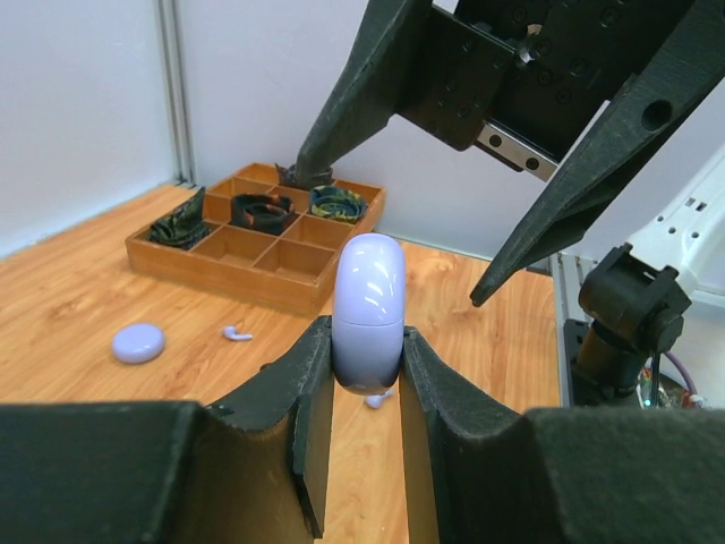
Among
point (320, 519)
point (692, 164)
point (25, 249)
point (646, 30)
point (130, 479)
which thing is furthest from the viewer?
point (692, 164)

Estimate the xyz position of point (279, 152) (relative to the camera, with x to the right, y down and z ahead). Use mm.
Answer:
(-170, -233, 833)

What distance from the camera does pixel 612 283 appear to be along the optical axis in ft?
1.382

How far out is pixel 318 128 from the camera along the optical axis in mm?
159

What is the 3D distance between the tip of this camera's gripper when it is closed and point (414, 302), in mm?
447

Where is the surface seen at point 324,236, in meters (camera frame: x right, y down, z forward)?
(-0.068, -0.060, 0.669)

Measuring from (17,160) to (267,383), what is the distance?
0.699m

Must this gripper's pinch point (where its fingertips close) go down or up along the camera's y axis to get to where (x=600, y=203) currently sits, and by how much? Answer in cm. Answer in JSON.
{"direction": "up", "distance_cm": 4.8}

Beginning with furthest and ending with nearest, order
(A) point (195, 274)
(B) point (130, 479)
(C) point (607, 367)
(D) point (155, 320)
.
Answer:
1. (A) point (195, 274)
2. (D) point (155, 320)
3. (C) point (607, 367)
4. (B) point (130, 479)

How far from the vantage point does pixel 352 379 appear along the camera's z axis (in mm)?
120

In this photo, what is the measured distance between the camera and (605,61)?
16.0cm

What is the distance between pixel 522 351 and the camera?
528 mm

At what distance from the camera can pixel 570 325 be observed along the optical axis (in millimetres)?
567

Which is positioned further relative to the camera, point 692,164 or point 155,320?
point 692,164

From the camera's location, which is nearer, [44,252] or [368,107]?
[368,107]

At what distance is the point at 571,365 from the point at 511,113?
385mm

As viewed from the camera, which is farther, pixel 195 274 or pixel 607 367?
pixel 195 274

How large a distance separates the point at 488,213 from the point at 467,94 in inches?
23.70

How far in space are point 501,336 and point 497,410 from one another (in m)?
0.495

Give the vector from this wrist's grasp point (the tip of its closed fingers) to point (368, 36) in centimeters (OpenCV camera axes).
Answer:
(0.0, -10.4, 0.9)

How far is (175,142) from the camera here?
2.845ft

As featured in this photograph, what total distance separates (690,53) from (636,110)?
0.020 m

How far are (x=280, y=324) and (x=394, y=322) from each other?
0.423 metres

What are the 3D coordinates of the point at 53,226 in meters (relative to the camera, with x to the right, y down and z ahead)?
(-0.477, -0.075, 0.661)

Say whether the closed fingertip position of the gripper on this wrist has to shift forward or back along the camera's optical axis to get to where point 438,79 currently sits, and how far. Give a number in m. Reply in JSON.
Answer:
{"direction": "forward", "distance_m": 0.045}

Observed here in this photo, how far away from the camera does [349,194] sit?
72.2cm

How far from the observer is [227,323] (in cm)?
51.5
